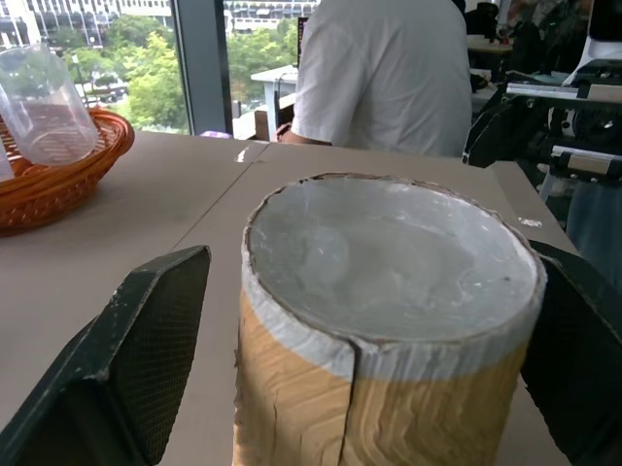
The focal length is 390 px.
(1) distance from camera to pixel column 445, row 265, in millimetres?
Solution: 72 millimetres
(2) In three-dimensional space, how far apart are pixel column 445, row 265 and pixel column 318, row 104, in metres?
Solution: 0.735 metres
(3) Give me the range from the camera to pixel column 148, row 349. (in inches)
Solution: 2.5 inches
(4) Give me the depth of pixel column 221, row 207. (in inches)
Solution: 16.1 inches
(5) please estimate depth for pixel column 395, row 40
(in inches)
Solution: 28.5 inches
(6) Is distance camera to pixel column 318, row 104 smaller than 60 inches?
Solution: Yes
